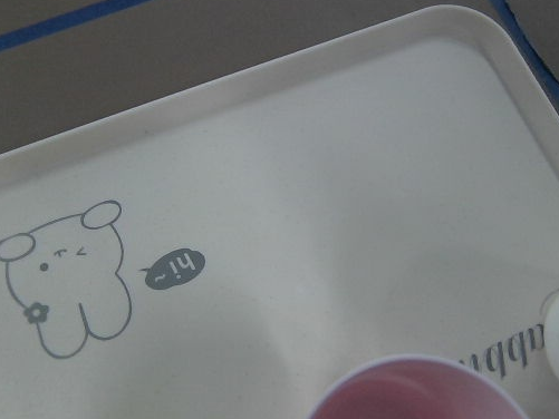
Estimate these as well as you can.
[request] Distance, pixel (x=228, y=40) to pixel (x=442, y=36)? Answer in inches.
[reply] Estimated: 4.6 inches.
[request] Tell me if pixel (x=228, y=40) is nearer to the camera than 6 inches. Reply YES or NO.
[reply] NO
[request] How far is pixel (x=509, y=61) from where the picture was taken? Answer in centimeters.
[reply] The depth is 27.1 centimeters.
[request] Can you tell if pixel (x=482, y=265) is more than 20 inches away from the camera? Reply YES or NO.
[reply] NO
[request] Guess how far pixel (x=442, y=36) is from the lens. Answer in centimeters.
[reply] Around 27.9 centimeters.
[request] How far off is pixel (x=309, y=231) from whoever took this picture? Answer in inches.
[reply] Maybe 9.9 inches.
